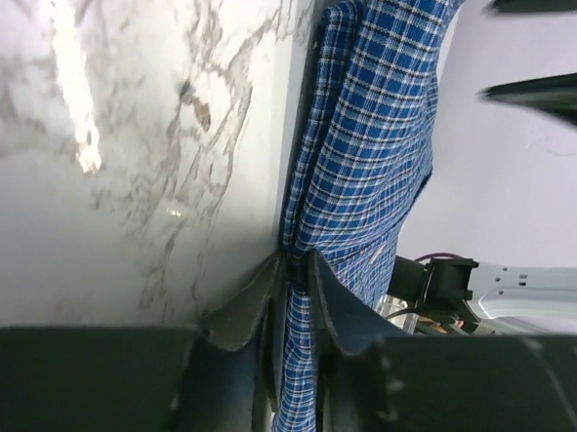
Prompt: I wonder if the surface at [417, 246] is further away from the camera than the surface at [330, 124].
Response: Yes

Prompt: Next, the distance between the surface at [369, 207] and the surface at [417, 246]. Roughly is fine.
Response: Estimated: 79 cm.

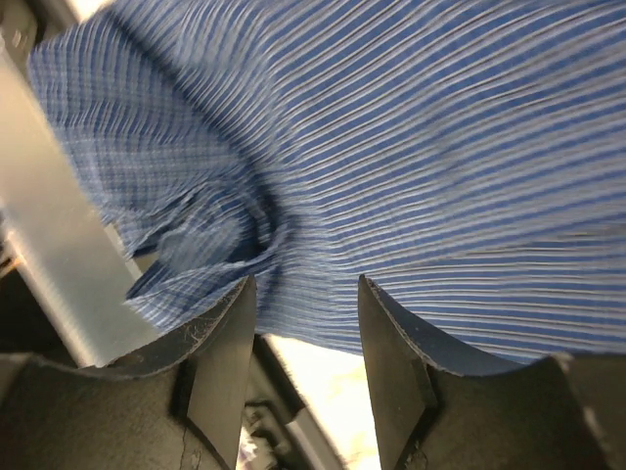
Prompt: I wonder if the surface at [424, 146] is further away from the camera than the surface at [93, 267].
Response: No

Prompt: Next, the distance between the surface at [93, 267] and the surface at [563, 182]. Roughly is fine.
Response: Estimated: 55 cm.

